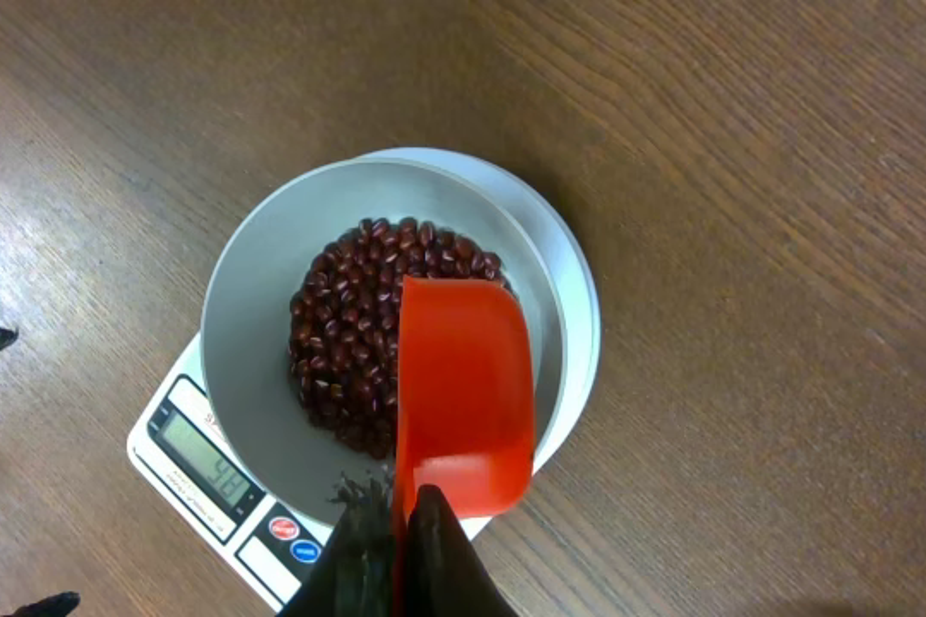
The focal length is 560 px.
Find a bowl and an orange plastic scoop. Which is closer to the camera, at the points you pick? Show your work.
Bowl: pixel (294, 456), depth ≈ 20.3 cm
Orange plastic scoop: pixel (465, 353), depth ≈ 10.8 cm
Comparison: 10.8 < 20.3
Answer: orange plastic scoop
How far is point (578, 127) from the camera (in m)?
0.243
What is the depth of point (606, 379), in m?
0.242
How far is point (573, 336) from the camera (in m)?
0.207
